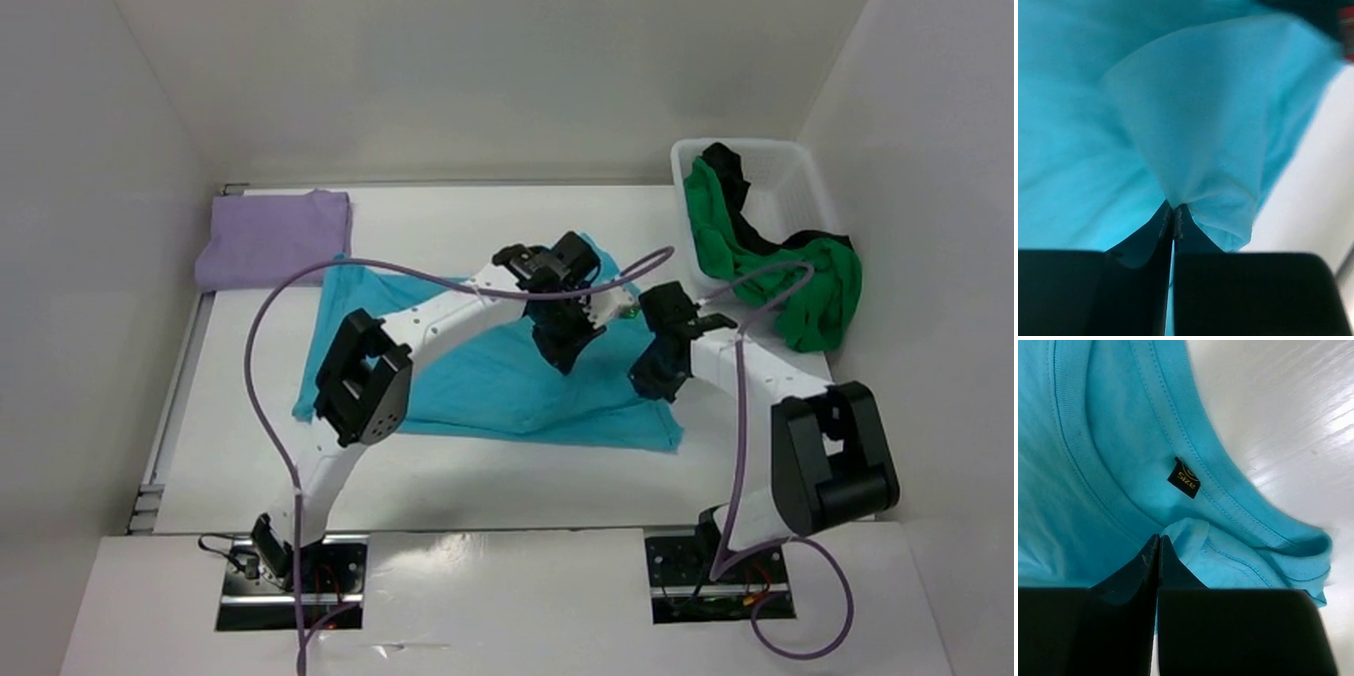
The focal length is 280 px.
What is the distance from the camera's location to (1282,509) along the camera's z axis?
0.507 ft

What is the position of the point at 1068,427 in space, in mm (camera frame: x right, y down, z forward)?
(-63, -43, 143)

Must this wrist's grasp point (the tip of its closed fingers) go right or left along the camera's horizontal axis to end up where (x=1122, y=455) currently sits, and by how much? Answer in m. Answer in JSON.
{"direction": "left", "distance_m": 0.021}

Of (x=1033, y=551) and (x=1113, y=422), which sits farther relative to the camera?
(x=1033, y=551)

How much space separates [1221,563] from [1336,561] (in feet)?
0.225

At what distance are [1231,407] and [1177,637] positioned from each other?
11.8cm

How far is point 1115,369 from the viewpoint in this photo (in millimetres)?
125

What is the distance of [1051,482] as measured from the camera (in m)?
0.165

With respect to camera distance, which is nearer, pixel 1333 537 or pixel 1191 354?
pixel 1191 354

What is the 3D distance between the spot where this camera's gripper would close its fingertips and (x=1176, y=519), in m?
0.023

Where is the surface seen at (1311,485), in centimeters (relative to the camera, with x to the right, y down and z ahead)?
(6.5, -1.2, 14.5)

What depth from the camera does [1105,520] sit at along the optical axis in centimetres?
17.5

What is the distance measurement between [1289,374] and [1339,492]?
0.066 metres

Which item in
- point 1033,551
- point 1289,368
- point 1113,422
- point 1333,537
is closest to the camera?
point 1289,368

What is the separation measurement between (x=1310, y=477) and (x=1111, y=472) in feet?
0.354

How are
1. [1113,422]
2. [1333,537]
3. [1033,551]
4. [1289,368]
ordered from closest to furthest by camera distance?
[1289,368] < [1113,422] < [1333,537] < [1033,551]

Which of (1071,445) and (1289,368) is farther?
(1071,445)

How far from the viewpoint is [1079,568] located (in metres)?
0.203

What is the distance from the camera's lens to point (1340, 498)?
146 millimetres

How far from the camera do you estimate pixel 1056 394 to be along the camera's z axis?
5.31 inches

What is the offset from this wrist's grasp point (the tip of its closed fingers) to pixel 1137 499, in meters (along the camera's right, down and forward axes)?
(-0.015, -0.023, 0.016)

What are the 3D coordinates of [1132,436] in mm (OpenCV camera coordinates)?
(-28, -38, 142)

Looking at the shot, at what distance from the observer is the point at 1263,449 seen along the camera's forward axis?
0.453 ft

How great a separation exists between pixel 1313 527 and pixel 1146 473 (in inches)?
3.88

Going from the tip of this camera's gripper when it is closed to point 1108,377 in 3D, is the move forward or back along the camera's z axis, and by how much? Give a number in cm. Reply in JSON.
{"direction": "back", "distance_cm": 2.1}

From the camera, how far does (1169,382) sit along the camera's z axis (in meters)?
0.126

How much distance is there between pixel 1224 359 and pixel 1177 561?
88 mm
